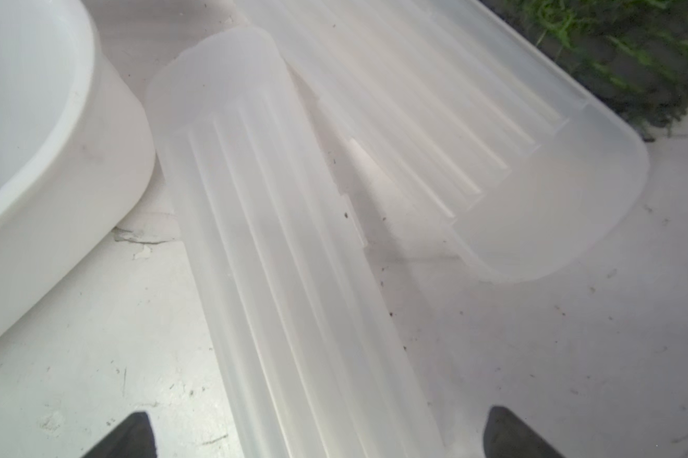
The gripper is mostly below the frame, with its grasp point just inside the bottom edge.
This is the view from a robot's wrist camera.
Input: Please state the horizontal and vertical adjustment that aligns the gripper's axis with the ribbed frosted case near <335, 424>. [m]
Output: right by 0.009 metres, down by 0.051 metres
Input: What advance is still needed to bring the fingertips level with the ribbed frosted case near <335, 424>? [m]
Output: 0.039 metres
